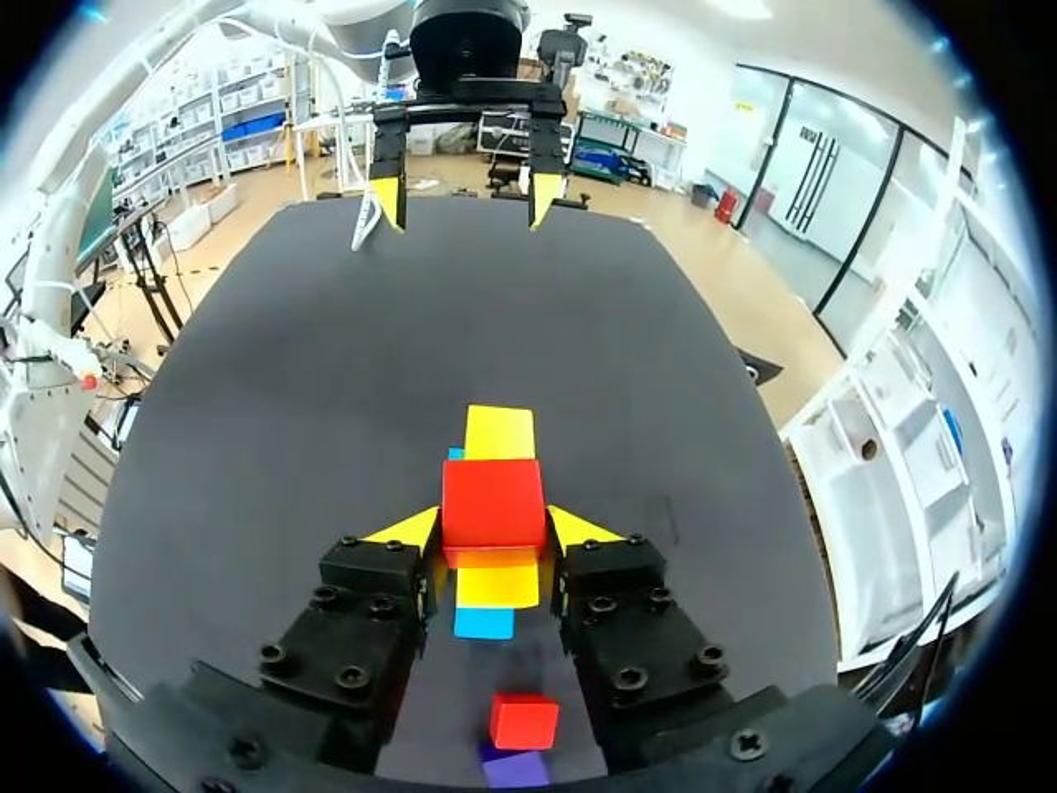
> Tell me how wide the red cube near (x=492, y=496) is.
2.9 centimetres
